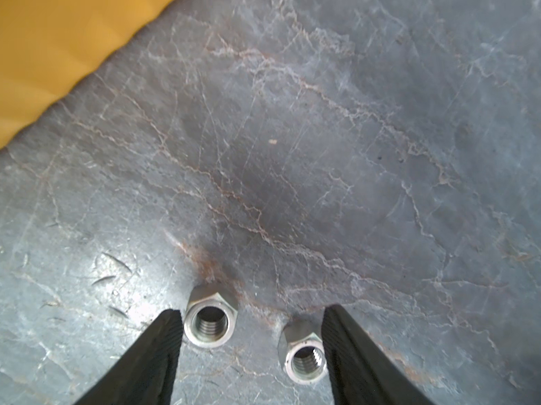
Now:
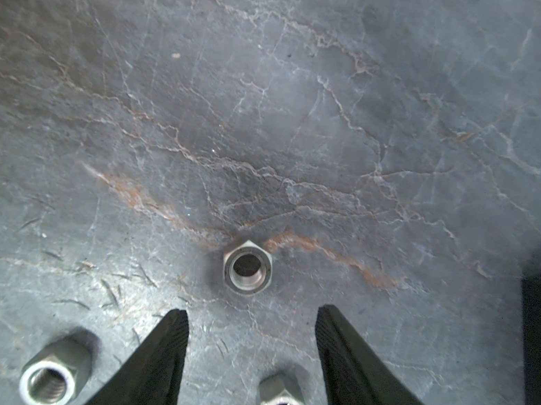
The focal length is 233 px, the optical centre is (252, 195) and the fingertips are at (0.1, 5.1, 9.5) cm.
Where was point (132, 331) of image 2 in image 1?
[183, 392]
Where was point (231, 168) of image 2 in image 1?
[304, 255]
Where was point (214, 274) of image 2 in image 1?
[268, 350]
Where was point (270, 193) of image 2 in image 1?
[336, 283]
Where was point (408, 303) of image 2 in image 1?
[440, 401]
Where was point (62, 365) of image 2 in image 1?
out of view
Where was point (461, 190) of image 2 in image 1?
[510, 305]
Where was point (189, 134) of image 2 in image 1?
[271, 218]
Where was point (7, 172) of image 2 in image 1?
[91, 228]
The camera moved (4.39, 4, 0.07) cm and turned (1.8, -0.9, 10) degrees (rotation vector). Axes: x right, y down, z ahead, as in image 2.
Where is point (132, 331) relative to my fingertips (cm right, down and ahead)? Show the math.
In image 1: (183, 392)
Lens distortion: small
Without the rotation = (183, 392) rotated by (-1.8, 0.9, -10) degrees = (222, 413)
Shift in x = 222 − 132 = 90 px
Pixels from centre = 222 − 252 = -30 px
Depth = (focal length × move right − pixels from centre × move ahead) ÷ shift = (233 × 4.39 − (-30) × 0.07) ÷ 90 = (1022.87 − (-2.1)) ÷ 90 = 1024.97 ÷ 90 = 11.4 cm
Right of the camera ≈ -5.9 cm
Down from the camera ≈ 6.3 cm
Offset = (right, down, depth) − fingertips = (-5.9, 6.3, 11.4) − (0.1, 5.1, 9.5) = (-6.0, 1.2, 1.9) cm
Would closing now pinch that exact spot? no
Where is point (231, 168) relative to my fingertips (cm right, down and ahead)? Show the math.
In image 1: (304, 255)
Lens distortion: small
Without the rotation = (304, 255) rotated by (-1.8, 0.9, -10) degrees = (319, 253)
Shift in x = 319 − 231 = 88 px
Pixels from centre = 319 − 252 = 67 px
Depth = (focal length × move right − pixels from centre × move ahead) ÷ shift = (233 × 4.39 − 67 × 0.07) ÷ 88 = (1022.87 − 4.69) ÷ 88 = 1018.18 ÷ 88 = 11.6 cm
Right of the camera = (x − centre x) × depth ÷ focal length = (231 − 252) × 11.6 ÷ 233 = -1.0 cm
Down from the camera = (y − centre y) × depth ÷ focal length = (168 − 195) × 11.6 ÷ 233 = -1.3 cm
Offset = (right, down, depth) − fingertips = (-1.0, -1.3, 11.6) − (0.1, 5.1, 9.5) = (-1.1, -6.4, 2.1) cm
Would closing now pinch that exact spot? no
